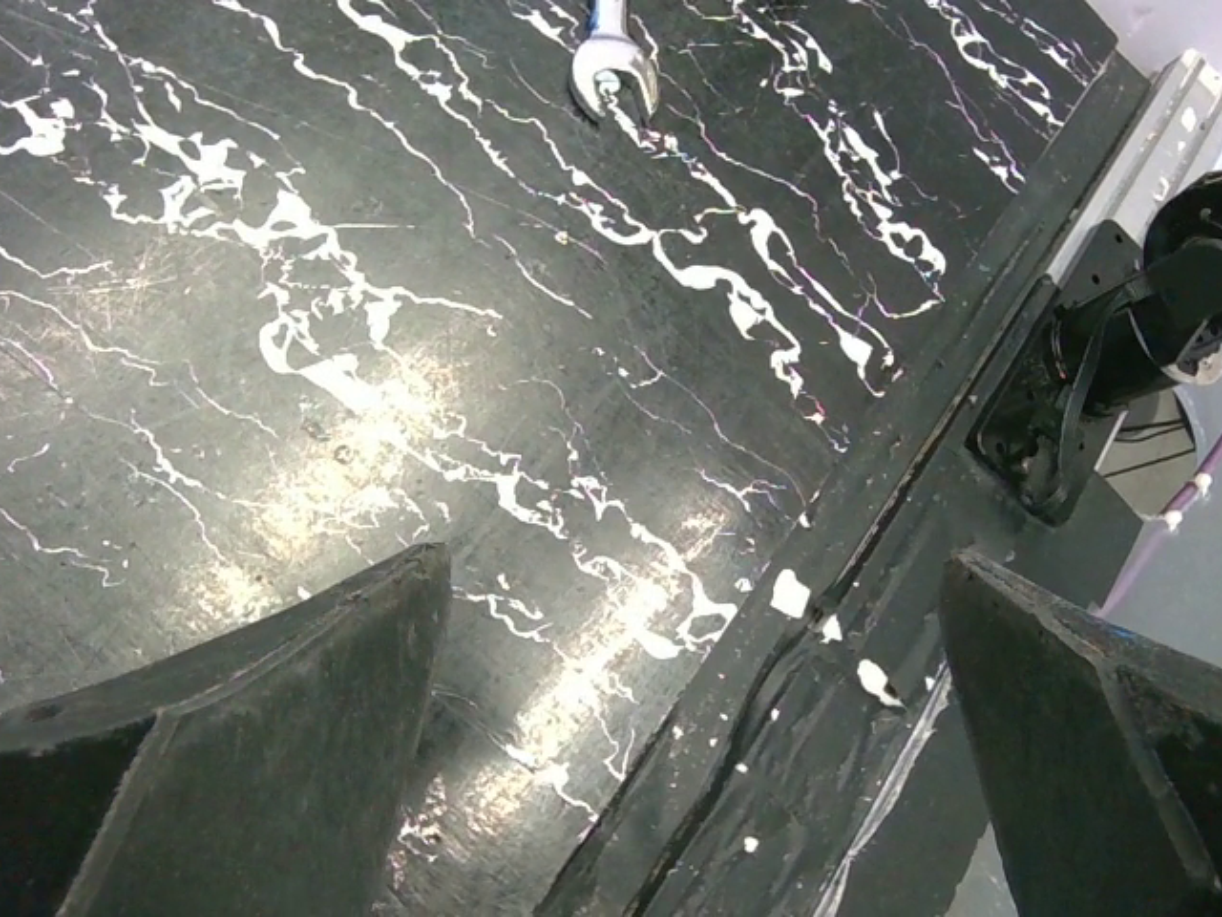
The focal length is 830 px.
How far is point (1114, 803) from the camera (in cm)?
8.7
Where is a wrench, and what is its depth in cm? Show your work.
Pixel: (610, 56)
Opposite edges: (572, 63), (646, 57)
Size in the image = sqrt((646 - 572)^2 + (63 - 57)^2) = 74 px
Real size ≈ 3.6 cm
Depth = focal length * real size / size in the image = 830 * 3.6 / 74 = 40.4 cm
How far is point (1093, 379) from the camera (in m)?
0.438
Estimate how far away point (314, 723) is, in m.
0.098
